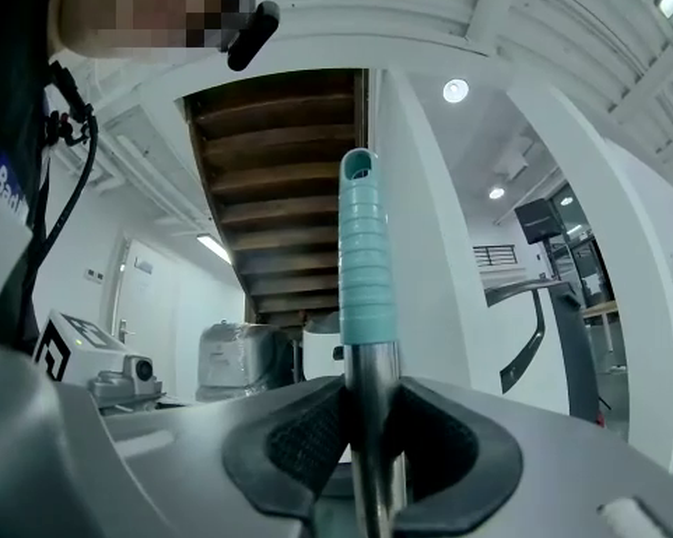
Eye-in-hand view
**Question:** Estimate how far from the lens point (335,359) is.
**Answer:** 109.8 cm

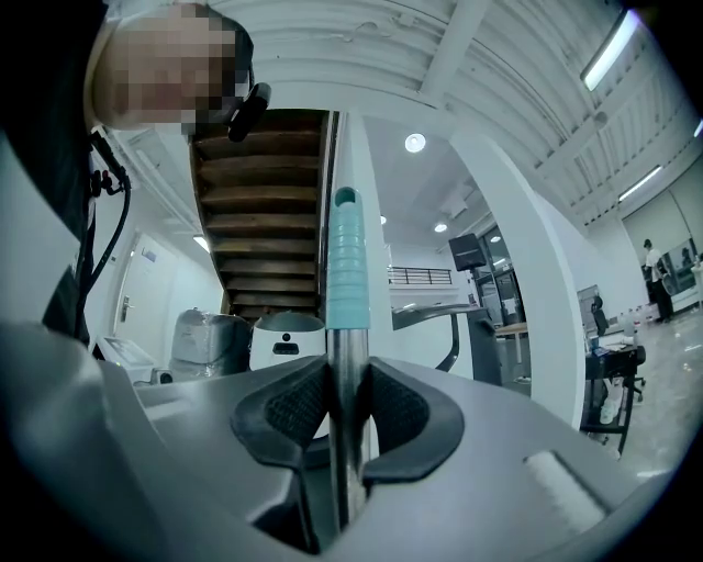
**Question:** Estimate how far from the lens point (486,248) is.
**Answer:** 574.6 cm

